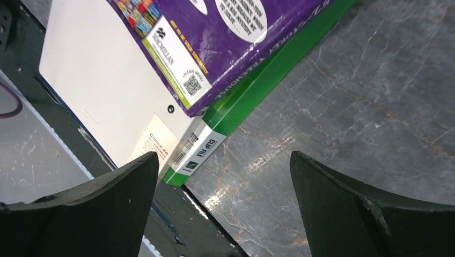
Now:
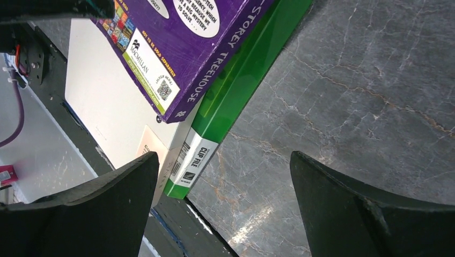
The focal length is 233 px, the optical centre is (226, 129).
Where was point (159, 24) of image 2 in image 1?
[193, 18]
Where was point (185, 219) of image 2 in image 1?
[180, 205]
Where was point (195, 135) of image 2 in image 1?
[205, 127]
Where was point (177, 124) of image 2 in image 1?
[195, 117]
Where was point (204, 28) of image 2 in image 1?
[248, 33]
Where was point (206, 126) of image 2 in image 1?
[219, 120]
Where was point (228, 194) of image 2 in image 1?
[229, 183]
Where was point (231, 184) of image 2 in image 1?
[234, 175]
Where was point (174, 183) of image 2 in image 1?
[175, 172]
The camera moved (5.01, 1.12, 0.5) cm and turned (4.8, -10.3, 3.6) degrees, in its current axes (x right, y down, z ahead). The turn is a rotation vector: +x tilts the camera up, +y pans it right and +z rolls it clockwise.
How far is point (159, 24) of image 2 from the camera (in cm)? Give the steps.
Match in image 1: (193, 18)
Lens distortion: small
With the camera's turn undone = (193, 18) rotated by (-4.8, 10.3, -3.6) degrees = (230, 43)
Disparity in x = 230 - 159 = 71 px
Pixels from centre = 230 - 226 = 4 px
Depth = (focal length * move right - pixels from centre * move ahead) / disparity = (233 * 5.01 - 4 * 0.5) / 71 = (1167.33 - 2) / 71 = 1165.33 / 71 = 16.4 cm
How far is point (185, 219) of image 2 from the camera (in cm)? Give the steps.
Match in image 1: (180, 205)
Lens distortion: small
With the camera's turn undone = (180, 205) rotated by (-4.8, 10.3, -3.6) degrees = (227, 227)
Disparity in x = 227 - 185 = 42 px
Pixels from centre = 227 - 226 = 1 px
Depth = (focal length * move right - pixels from centre * move ahead) / disparity = (233 * 5.01 - 1 * 0.5) / 42 = (1167.33 - 0.5) / 42 = 1166.83 / 42 = 27.8 cm
